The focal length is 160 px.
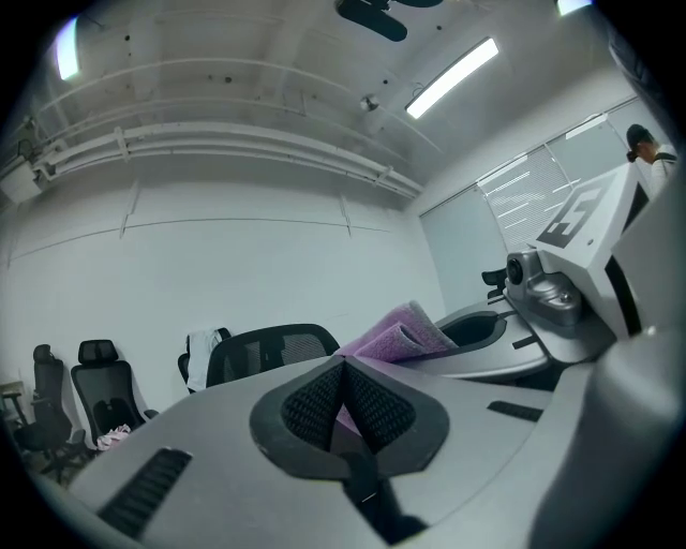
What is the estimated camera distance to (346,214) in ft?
6.755

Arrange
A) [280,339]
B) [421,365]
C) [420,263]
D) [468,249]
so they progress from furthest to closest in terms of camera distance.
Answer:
[420,263]
[468,249]
[280,339]
[421,365]

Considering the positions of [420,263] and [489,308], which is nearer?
[489,308]

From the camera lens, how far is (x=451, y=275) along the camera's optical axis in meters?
2.198

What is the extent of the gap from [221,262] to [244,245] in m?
0.257

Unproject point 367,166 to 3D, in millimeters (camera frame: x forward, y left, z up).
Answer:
(1747, -295, 1369)

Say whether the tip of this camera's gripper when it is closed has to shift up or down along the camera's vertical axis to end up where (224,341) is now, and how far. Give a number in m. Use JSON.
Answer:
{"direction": "down", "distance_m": 0.086}

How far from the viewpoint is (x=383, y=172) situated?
186.3 cm

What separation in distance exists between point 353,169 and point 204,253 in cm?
181.5

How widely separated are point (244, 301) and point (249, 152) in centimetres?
138.2

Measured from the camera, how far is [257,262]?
52.70 inches

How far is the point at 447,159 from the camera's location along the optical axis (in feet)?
6.372

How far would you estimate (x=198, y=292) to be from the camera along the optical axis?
1.023 m

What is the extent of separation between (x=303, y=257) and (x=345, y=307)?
2.164ft

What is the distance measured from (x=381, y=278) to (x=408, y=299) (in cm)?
58.2

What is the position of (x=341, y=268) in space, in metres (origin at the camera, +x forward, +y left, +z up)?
(1.777, 0.017, 0.109)

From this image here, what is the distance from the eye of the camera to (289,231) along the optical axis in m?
1.584

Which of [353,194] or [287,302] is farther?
[353,194]

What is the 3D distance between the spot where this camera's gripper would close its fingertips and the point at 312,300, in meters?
1.442

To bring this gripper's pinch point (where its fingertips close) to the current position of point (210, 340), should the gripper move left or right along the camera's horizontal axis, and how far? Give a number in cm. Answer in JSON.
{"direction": "left", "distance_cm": 93.6}

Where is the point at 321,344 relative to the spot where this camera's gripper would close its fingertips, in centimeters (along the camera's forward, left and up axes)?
(30.2, 6.6, -12.3)

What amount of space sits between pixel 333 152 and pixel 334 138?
0.603 meters

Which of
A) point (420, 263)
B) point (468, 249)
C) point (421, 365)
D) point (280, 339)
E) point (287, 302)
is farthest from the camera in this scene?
point (420, 263)

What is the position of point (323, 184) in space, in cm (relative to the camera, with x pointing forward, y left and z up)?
(201.4, 26.7, 126.9)

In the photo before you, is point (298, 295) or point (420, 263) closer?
point (298, 295)

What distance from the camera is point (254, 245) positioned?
1359mm

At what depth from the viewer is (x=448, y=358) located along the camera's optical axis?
7.3 centimetres
